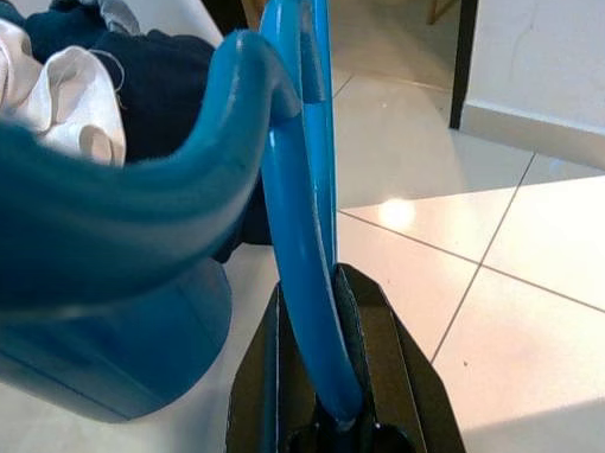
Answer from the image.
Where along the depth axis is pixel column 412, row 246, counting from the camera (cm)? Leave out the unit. 98.7
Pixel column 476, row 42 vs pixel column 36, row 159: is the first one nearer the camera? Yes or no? No
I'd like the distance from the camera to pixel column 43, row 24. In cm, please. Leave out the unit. 36.0
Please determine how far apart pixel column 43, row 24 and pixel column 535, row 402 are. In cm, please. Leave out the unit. 84.6
